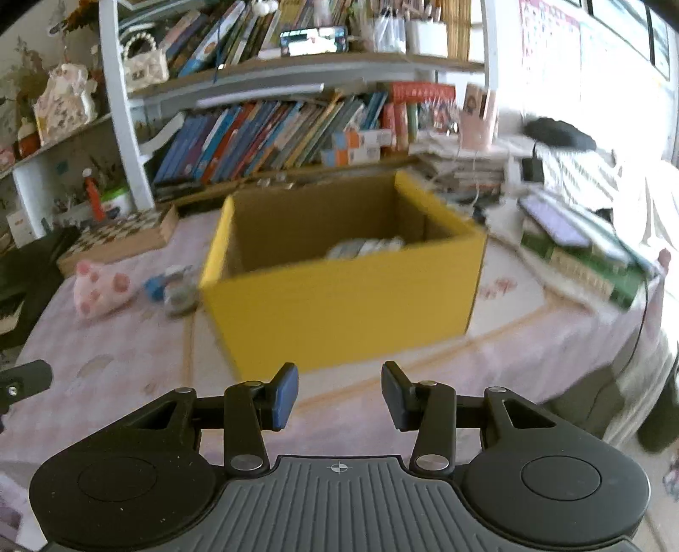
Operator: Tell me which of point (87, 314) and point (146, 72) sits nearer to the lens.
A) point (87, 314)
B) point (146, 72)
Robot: A)
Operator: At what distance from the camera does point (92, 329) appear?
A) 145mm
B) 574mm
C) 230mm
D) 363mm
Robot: D)
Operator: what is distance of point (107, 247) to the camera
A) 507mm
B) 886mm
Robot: A)
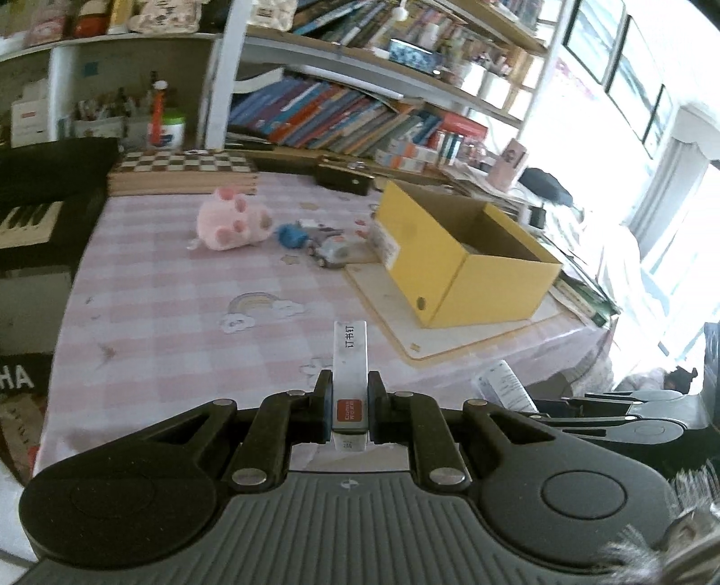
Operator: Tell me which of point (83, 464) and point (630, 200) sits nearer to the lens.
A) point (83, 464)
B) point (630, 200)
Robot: A)
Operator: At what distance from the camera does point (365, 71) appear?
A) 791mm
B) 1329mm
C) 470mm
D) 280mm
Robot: A)
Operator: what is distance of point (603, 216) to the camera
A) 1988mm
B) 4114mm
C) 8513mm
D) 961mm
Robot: A)
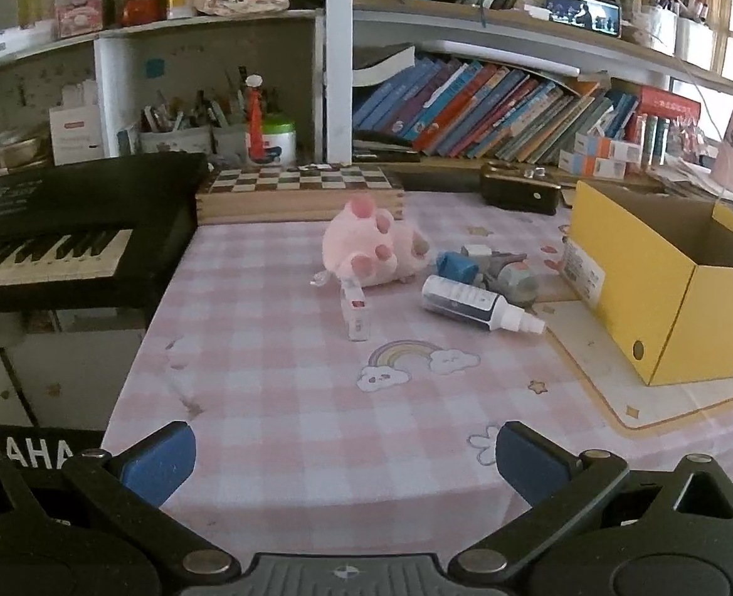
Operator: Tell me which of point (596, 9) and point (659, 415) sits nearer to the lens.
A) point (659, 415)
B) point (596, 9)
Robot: A)
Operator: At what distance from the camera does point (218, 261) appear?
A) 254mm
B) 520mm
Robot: B)
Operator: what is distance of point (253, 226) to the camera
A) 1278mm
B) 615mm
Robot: B)
